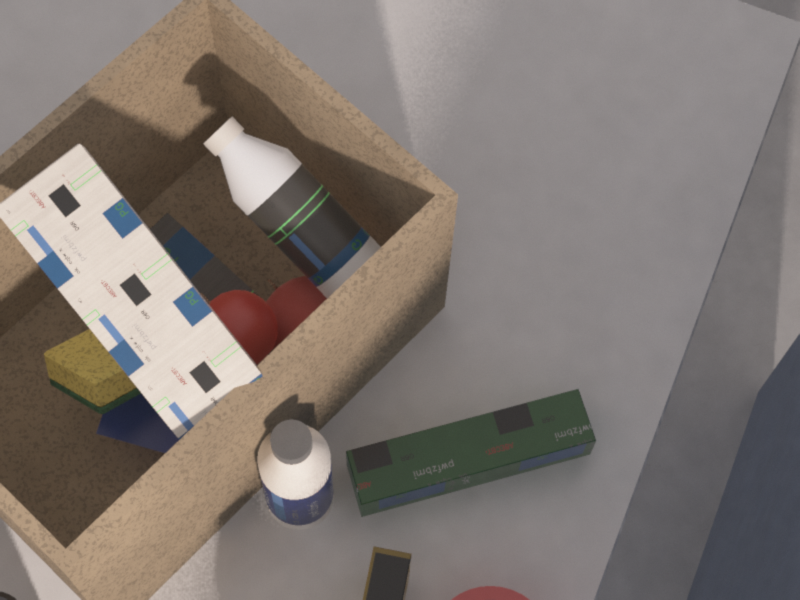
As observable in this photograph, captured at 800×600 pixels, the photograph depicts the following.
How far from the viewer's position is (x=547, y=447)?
1.269 m

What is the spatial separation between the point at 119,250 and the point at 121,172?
0.237 meters

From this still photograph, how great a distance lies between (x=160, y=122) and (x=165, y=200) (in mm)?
110

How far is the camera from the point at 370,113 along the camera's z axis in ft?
4.671

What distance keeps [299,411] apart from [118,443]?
0.175 meters

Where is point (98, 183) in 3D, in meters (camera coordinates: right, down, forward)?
(-0.202, -0.078, 1.071)

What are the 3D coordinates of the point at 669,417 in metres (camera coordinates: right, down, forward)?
(0.382, 0.167, 2.269)

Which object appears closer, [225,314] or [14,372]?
[225,314]

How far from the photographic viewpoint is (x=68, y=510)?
128.1cm

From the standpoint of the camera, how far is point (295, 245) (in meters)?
1.201

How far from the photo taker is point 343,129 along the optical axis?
3.919 ft

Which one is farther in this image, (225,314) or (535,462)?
(535,462)

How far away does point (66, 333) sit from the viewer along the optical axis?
4.389 ft

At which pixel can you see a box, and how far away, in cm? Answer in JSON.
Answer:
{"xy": [470, 452], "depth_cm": 126.7}

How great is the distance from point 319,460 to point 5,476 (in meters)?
0.286

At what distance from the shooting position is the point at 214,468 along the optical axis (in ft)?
3.770

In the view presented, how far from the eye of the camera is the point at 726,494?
7.166 feet

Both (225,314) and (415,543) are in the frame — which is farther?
(415,543)
